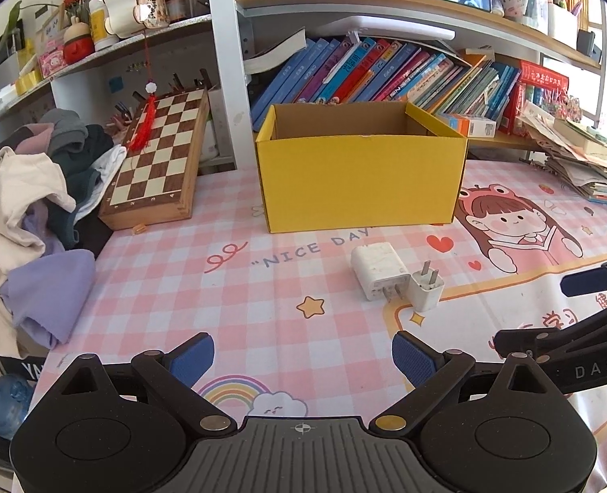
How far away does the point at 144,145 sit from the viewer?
43.3 centimetres

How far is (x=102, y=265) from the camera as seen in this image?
0.34m

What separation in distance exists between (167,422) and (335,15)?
0.81m

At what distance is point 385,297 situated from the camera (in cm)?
27.2

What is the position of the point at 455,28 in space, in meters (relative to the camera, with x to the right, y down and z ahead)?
(0.409, -0.602, 0.577)

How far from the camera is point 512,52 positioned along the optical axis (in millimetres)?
594

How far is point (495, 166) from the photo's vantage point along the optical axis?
0.53 metres

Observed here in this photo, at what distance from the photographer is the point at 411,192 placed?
334 mm

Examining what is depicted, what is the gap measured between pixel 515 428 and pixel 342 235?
315 millimetres

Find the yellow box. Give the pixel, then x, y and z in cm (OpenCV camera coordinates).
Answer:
(360,182), at (6.3, -7.1, 32.4)

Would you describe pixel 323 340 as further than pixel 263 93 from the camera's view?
No

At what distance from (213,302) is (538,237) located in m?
0.43

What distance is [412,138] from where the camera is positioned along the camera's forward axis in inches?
11.43

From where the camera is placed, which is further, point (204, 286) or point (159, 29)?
point (159, 29)

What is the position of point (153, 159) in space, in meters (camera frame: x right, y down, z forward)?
(-0.235, -0.139, 0.415)

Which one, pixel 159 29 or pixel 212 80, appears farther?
pixel 212 80

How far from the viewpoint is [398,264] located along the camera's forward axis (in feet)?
0.89

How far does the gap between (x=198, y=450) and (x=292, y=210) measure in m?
0.31
